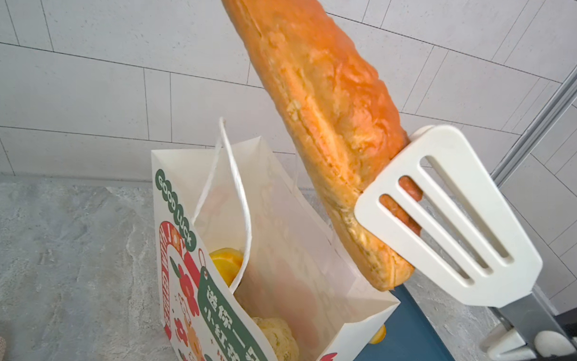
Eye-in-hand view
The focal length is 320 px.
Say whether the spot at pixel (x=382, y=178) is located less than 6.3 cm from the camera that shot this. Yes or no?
No.

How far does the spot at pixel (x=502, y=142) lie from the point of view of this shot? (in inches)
Depth: 32.0 in.

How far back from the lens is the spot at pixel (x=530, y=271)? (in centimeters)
13.0 cm.

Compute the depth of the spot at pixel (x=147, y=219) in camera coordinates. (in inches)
About 22.4 in from the camera.

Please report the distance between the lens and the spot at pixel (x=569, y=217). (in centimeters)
Roughly 69.5 cm.

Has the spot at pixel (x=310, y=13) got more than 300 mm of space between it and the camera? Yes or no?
No.

